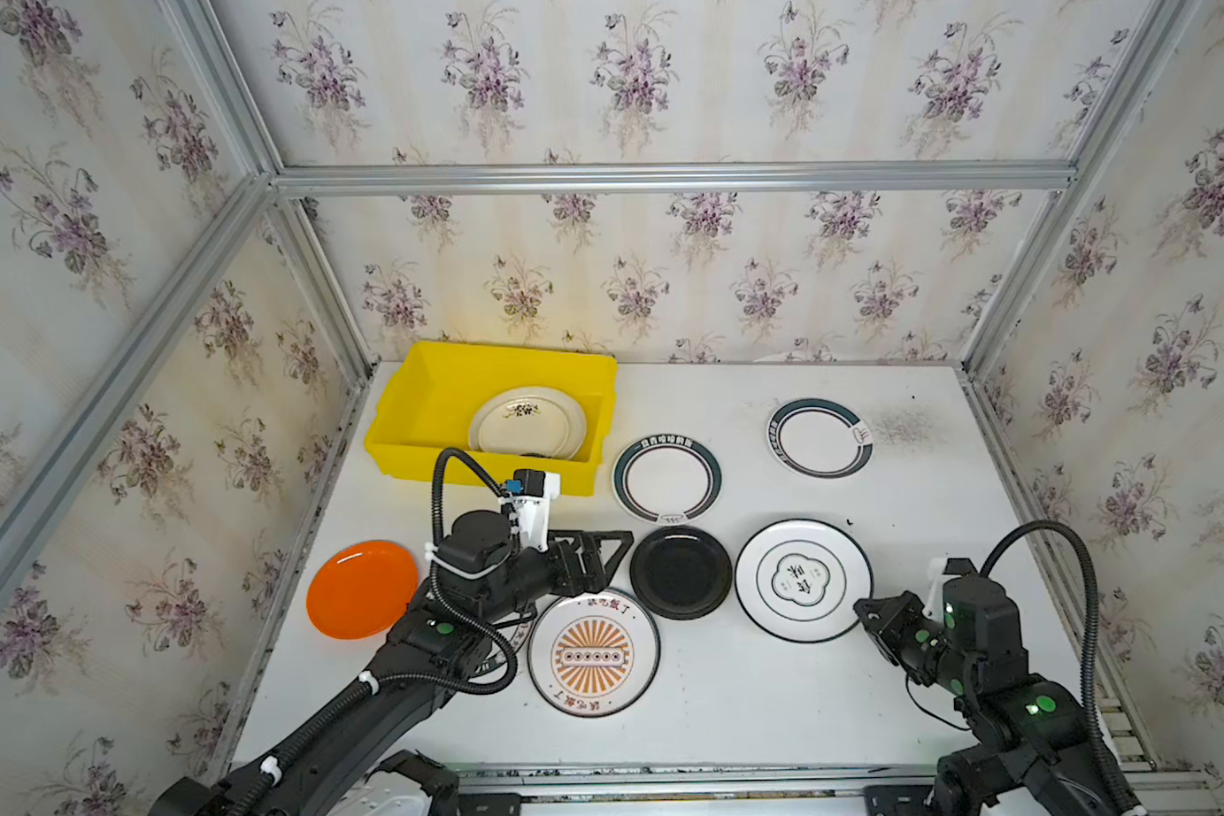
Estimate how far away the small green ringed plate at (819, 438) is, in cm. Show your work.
Physical span ~ 18.9 cm
Opposite edges: (765, 438), (873, 438)
Apparent span = 873 - 765 = 108 px
Focal length ~ 650 px
Distance = focal length * physical span / apparent span = 650 * 18.9 / 108 = 113.7 cm
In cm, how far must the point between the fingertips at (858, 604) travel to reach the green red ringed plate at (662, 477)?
37.5
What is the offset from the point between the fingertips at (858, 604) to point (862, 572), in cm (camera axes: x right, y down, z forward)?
1.3, -3.7, 2.3
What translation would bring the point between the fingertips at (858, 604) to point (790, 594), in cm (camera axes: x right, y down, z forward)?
-7.9, -0.6, 3.0
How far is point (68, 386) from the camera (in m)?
0.649
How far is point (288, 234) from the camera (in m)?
1.009
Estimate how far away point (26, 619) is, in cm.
59.9
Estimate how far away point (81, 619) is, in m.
0.659
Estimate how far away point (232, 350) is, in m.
0.904
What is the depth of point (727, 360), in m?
1.281
